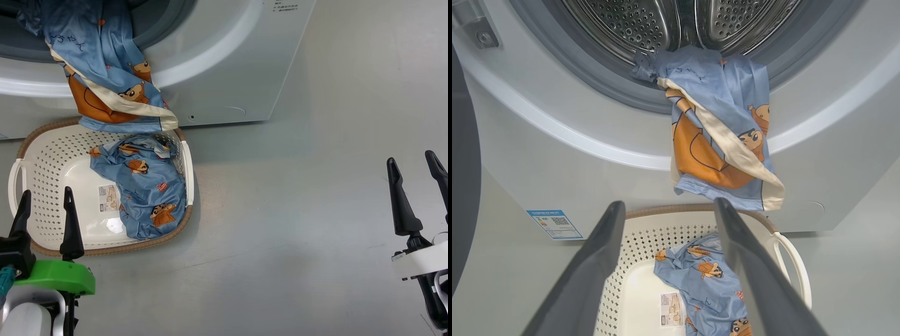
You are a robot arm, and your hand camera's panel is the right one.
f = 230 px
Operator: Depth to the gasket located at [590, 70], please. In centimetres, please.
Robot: 23.6 centimetres
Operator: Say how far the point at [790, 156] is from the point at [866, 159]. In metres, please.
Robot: 0.107 metres
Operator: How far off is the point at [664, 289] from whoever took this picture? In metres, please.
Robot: 0.415 metres
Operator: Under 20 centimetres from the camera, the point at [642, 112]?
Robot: no
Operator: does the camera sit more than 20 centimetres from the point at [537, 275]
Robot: yes
